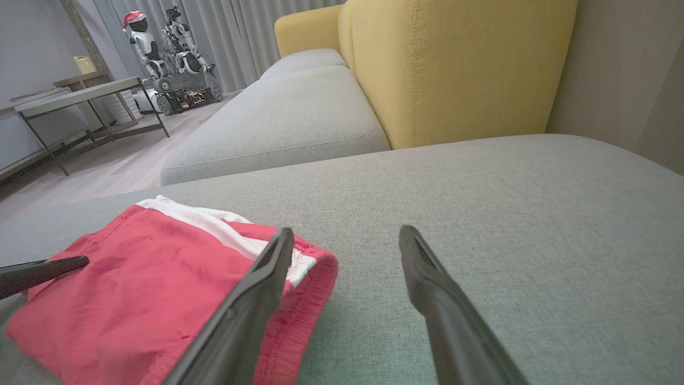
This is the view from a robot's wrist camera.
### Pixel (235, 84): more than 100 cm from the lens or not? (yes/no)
yes

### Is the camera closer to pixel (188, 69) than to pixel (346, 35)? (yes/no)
no

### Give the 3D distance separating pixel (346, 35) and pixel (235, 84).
roughly 240 cm

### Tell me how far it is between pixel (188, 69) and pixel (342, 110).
approx 307 cm

